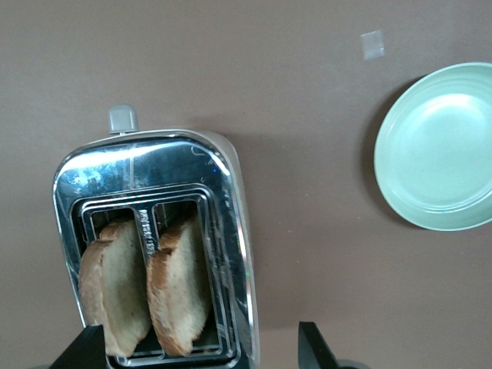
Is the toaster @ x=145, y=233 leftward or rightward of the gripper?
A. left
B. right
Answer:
A
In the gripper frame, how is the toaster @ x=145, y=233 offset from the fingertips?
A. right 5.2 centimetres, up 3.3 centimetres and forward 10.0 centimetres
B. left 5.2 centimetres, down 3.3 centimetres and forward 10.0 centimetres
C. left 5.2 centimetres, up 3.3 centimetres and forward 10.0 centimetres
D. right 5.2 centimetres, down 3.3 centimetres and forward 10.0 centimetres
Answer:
C
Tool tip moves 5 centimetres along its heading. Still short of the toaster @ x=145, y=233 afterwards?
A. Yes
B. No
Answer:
A
